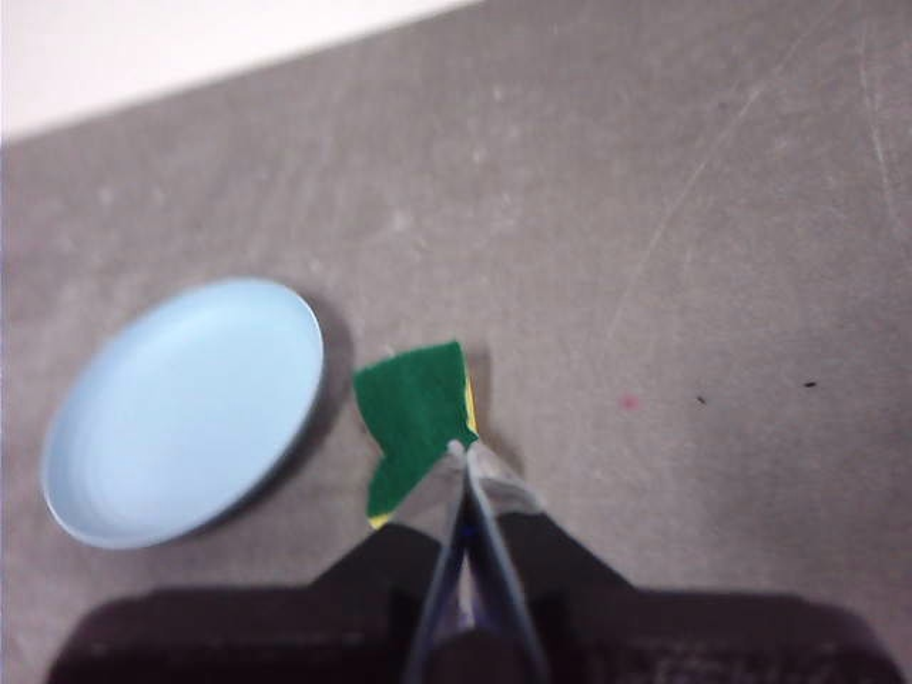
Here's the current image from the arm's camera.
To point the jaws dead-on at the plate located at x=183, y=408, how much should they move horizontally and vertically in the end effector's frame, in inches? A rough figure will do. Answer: Aligning the claw with the plate located at x=183, y=408 in the gripper frame takes 8 in left and 5 in down.
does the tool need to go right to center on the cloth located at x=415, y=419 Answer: No.
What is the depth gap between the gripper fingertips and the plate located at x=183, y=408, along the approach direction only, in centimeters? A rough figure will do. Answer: 28 cm from the fingertips.
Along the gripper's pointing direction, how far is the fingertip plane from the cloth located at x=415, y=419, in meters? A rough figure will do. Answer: Around 0.19 m forward.
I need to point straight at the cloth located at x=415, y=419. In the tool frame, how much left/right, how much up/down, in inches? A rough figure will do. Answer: Move the gripper 1 in left and 4 in down.
